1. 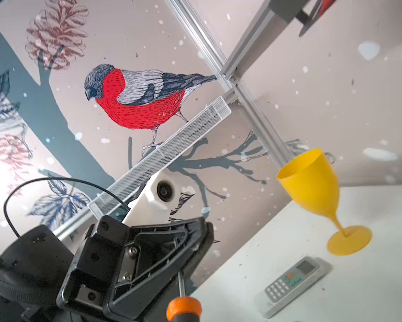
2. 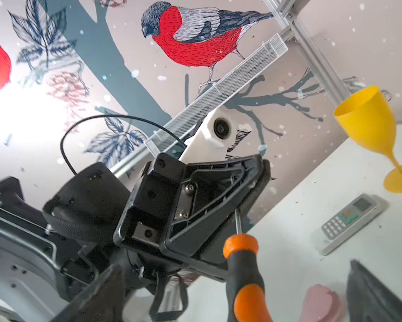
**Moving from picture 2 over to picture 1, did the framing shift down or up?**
up

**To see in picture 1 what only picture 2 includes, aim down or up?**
down

